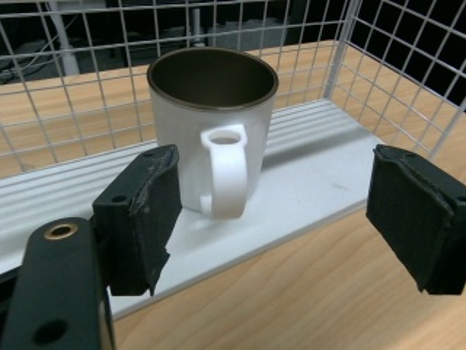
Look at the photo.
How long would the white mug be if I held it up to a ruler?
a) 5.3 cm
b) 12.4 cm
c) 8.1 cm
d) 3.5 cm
b
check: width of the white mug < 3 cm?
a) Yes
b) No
b
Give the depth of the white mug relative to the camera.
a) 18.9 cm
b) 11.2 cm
a
